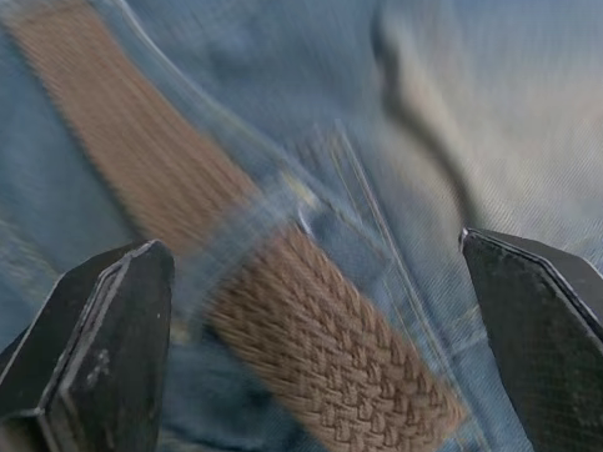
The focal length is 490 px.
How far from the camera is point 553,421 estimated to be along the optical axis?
2.92 inches

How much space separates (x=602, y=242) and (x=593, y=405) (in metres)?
0.111

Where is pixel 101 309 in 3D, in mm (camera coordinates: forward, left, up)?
(66, 27, -11)

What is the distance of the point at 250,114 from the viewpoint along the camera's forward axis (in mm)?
147

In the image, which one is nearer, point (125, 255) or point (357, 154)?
point (125, 255)

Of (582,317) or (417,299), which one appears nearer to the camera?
(582,317)

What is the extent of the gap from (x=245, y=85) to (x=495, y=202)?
8.5 centimetres

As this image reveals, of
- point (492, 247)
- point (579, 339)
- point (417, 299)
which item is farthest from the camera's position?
point (417, 299)

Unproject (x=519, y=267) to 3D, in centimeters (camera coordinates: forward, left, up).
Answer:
(8.1, -3.6, -0.7)

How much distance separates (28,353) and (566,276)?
0.075m

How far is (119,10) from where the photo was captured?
6.24 inches

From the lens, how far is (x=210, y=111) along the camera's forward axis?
0.146m

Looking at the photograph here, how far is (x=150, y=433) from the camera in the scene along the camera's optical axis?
3.02 inches

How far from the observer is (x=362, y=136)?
0.146 m

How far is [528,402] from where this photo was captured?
0.081m

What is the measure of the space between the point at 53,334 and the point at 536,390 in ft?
0.239

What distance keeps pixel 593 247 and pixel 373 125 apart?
0.081 meters

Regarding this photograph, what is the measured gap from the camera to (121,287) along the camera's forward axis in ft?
0.233

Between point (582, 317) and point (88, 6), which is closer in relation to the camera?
point (582, 317)

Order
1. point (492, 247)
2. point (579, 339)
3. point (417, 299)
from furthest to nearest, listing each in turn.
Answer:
point (417, 299), point (492, 247), point (579, 339)

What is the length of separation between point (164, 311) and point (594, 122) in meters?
0.158

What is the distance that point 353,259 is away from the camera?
5.11 inches

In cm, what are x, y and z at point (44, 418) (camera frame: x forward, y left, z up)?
(5.5, 3.0, -2.2)
